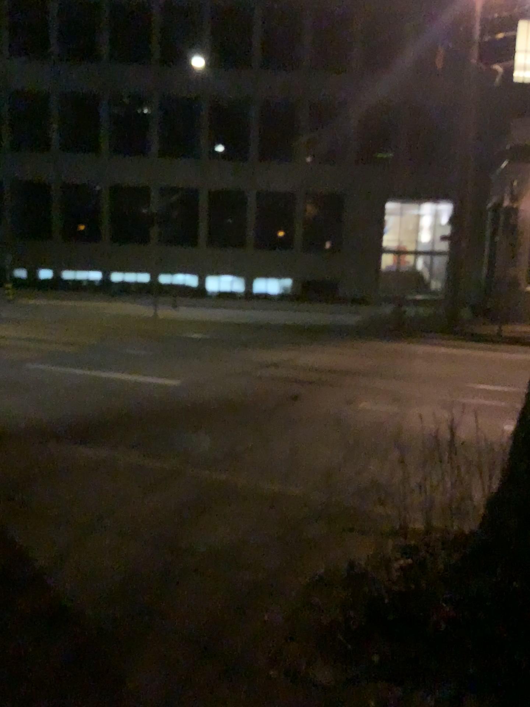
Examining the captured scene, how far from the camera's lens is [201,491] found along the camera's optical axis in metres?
4.13

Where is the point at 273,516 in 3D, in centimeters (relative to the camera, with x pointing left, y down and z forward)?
(-6, 106, 369)

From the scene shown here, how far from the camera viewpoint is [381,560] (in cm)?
281

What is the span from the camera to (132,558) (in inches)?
118

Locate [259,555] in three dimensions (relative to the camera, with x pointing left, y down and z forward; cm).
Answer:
(2, 108, 306)

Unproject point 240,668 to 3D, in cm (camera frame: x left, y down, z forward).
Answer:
(9, 118, 217)

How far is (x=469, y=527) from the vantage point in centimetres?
282

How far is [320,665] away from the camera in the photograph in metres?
2.15

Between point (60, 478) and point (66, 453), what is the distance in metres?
0.67

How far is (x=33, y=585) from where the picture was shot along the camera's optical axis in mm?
2684

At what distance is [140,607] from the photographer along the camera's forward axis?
2535mm

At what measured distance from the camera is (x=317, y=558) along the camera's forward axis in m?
3.03

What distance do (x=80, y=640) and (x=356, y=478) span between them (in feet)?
9.12

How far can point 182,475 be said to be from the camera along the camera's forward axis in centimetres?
451
